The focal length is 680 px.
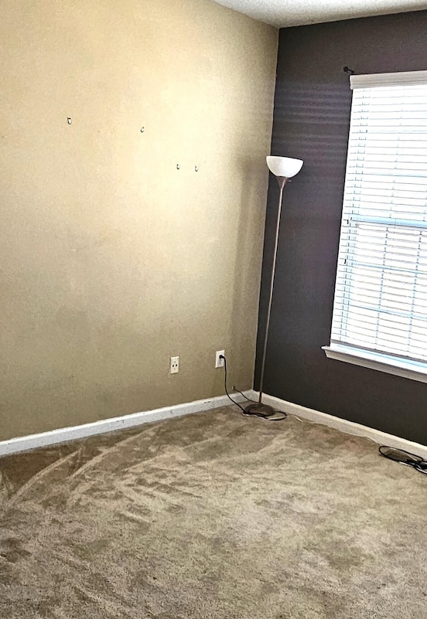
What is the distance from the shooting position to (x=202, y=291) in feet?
14.5

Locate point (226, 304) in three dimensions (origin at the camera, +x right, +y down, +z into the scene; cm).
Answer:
(9, -4, 458)

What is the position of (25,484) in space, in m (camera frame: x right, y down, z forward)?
(-0.89, 0.83, 3.20)

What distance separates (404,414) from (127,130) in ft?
7.56

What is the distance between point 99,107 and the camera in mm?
3632

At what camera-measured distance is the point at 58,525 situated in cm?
285

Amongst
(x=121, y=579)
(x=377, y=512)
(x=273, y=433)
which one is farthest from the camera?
(x=273, y=433)

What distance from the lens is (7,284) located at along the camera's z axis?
11.2 feet

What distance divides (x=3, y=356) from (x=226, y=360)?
1674mm

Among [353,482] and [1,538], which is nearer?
[1,538]

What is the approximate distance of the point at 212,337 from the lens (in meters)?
4.53

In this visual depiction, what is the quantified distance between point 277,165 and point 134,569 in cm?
258

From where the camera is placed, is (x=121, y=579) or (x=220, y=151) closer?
(x=121, y=579)

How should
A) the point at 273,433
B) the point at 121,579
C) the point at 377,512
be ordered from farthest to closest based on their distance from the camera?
the point at 273,433
the point at 377,512
the point at 121,579

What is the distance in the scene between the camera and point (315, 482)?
11.5 ft

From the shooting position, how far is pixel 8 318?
3.44m

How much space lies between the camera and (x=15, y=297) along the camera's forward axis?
345 centimetres

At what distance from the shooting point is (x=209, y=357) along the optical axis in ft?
14.9

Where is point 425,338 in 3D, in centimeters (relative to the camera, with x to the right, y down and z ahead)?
(123, 17, 394)

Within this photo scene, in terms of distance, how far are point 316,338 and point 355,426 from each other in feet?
2.05

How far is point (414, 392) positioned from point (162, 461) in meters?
1.54

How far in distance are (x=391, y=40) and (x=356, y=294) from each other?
4.92ft
